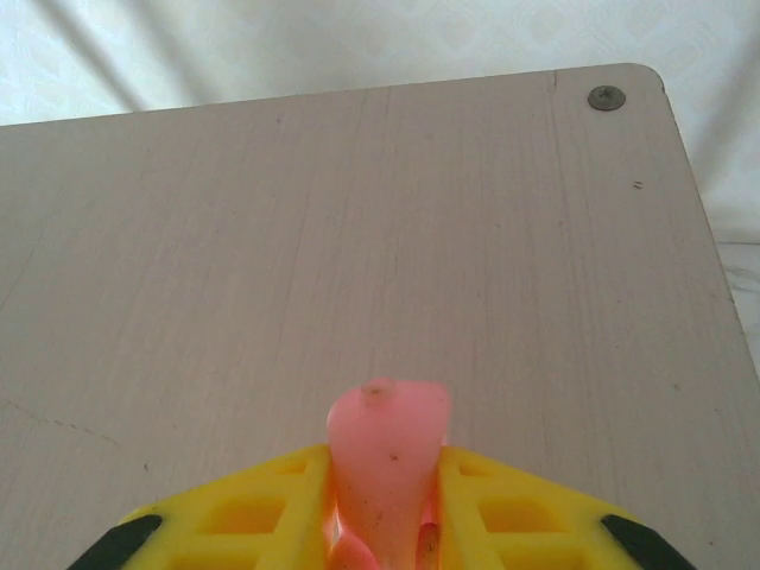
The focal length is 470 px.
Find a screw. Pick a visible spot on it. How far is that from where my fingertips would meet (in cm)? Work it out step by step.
Where the fingertips would meet: at (382, 469), depth ≈ 9.3 cm
Screw: at (607, 99), depth ≈ 16.6 cm
Ahead = object depth - fingertip depth = 16.6 - 9.3 = 7.3 cm
Right of the fingertips ≈ 8.1 cm
Down from the fingertips ≈ -10.4 cm
Distance = sqrt(ahead^2 + right^2 + down^2) = sqrt(7.3^2 + 8.1^2 + (-10.4)^2) = 15.1 cm
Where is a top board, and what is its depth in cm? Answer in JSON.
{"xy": [358, 236], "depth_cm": 15.5}
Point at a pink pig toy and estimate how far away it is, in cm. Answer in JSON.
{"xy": [386, 457], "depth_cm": 8.2}
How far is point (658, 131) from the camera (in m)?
0.155
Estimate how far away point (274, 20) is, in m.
0.362
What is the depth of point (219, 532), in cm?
6.4
